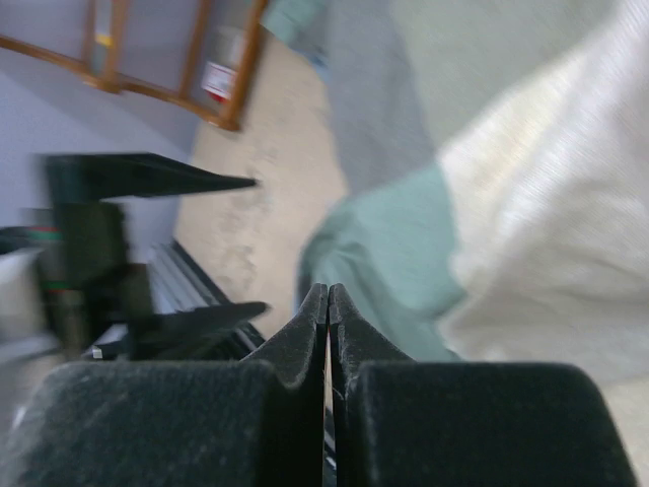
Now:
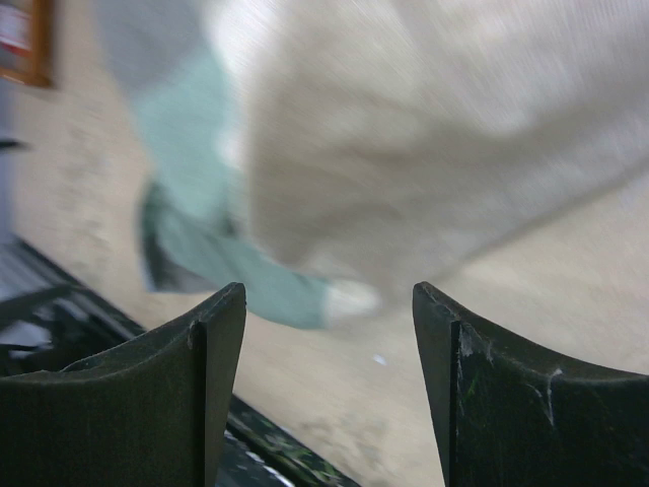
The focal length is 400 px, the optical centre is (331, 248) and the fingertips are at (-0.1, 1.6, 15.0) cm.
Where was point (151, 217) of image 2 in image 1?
[311, 261]
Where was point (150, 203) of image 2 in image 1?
[312, 249]
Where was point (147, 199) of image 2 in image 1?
[309, 244]
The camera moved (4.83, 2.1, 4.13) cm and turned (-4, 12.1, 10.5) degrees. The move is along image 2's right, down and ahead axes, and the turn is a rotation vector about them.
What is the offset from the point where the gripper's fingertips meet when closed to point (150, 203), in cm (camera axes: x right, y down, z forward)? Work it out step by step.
Match in image 1: (312, 249)
Lens distortion: small
With the camera's turn undone = (312, 249) rotated by (4, -12.1, -10.5) degrees = (223, 232)
Parallax in x = 223 - 150 = 73 px
Pixels from centre = 223 - 331 = -108 px
Depth = (focal length · move right - pixels from centre · move ahead) / parallax = (400 · 4.83 - (-108) · 4.13) / 73 = (1932 - (-446.04)) / 73 = 2378.04 / 73 = 32.6 cm
Right of the camera ≈ -14.9 cm
Down from the camera ≈ -3.7 cm
Offset = (right, down, depth) - fingertips = (-14.9, -3.7, 32.6) - (-0.1, 1.6, 15.0) = (-14.8, -5.3, 17.6) cm
If I closed now, would that point be between the fingertips? no
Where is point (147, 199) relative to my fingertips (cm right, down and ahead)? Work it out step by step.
Match in image 1: (309, 244)
Lens distortion: small
With the camera's turn undone = (309, 244) rotated by (4, -12.1, -10.5) degrees = (219, 228)
Parallax in x = 219 - 147 = 72 px
Pixels from centre = 219 - 331 = -112 px
Depth = (focal length · move right - pixels from centre · move ahead) / parallax = (400 · 4.83 - (-112) · 4.13) / 72 = (1932 - (-462.56)) / 72 = 2394.56 / 72 = 33.3 cm
Right of the camera ≈ -15.4 cm
Down from the camera ≈ -4.2 cm
Offset = (right, down, depth) - fingertips = (-15.4, -4.2, 33.3) - (-0.1, 1.6, 15.0) = (-15.3, -5.8, 18.3) cm
If I closed now, would that point be between the fingertips? no
